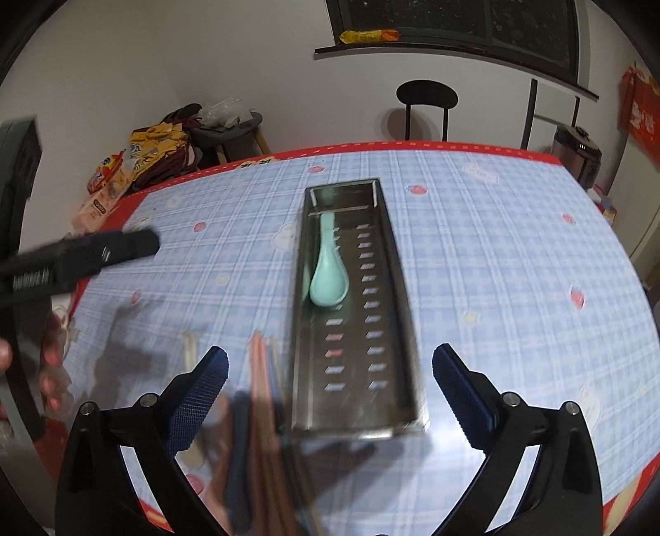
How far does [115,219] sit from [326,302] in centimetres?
70.6

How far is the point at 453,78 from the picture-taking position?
0.778m

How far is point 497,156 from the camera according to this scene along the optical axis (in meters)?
0.380

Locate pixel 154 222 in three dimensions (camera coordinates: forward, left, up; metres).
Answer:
(0.440, 0.372, 0.112)

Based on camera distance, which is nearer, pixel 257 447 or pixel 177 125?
pixel 257 447

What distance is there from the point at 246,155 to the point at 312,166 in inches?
38.81

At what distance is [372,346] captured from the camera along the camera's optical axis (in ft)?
0.715

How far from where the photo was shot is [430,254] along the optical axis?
26.9cm

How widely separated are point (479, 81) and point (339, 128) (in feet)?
2.436

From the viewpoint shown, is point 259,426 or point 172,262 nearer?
point 259,426

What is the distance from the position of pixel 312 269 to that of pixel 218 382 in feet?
0.570

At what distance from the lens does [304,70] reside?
0.852m

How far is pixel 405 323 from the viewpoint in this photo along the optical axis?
186mm

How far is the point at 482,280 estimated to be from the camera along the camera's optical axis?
235 millimetres

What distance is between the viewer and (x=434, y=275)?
0.252 m

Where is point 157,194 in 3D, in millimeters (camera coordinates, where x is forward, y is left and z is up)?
(528, 446, 207)

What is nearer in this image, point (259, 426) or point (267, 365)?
point (259, 426)

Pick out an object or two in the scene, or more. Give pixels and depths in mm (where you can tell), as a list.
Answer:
- mint green spoon (330, 276): 249 mm
- black stool (427, 98): 757 mm
- rice cooker (578, 152)
- long steel tray (402, 288): 203 mm
- cluttered side table (222, 128): 855 mm
